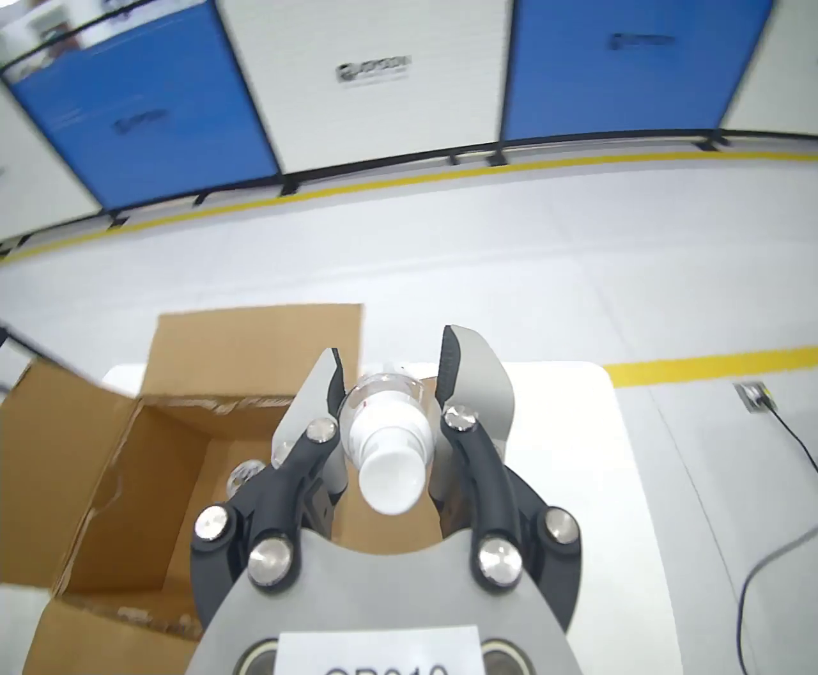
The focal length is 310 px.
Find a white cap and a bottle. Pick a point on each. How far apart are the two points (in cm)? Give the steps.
White cap: pixel (393, 470), depth: about 8.2 cm
Bottle: pixel (387, 436), depth: about 8.4 cm
Gap in the image plane: about 0.8 cm
Depth gap = 8.4 - 8.2 = 0.2 cm
Straight-line distance = sqrt(gap in the image plane^2 + depth gap^2) = sqrt(0.8^2 + 0.2^2) = 0.8 cm
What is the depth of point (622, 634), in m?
0.312
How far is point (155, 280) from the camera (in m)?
1.848
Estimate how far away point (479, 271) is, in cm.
149.9
